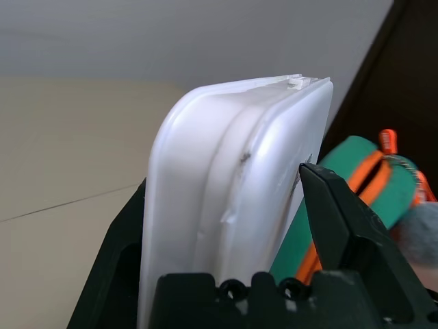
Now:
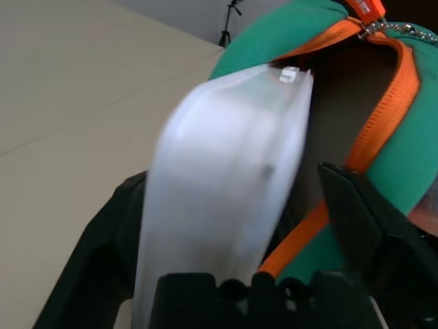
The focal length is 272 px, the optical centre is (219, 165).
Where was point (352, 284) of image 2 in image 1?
on the gripper
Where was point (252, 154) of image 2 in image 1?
moved
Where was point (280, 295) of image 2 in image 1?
on the gripper
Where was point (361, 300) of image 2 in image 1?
on the gripper
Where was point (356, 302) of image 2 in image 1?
on the gripper
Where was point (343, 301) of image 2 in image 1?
on the gripper
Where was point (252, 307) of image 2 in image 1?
on the gripper
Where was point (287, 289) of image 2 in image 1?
on the gripper
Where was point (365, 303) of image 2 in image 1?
on the gripper
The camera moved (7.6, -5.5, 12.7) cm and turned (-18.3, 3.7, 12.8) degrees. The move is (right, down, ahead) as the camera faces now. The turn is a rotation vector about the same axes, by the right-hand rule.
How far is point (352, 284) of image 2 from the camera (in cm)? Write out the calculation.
Match in image 1: it moves with the camera, so can't triangulate
Depth by eye ~ 6.5 cm
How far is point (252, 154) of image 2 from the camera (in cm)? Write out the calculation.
Match in image 1: it moved, so can't triangulate
Depth by eye ~ 8.0 cm
